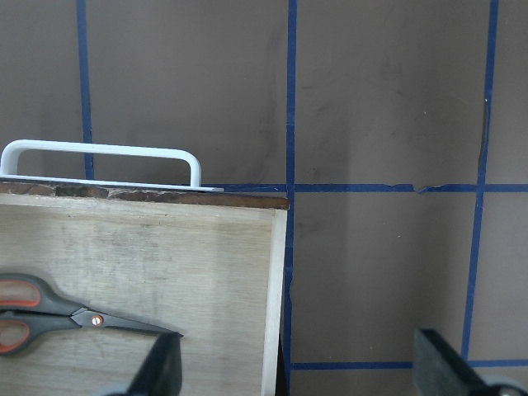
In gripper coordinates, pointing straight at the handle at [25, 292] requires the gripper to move down.
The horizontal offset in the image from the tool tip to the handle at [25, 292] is 0.229 m to the left.
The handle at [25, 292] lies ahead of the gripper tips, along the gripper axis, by 0.179 m.
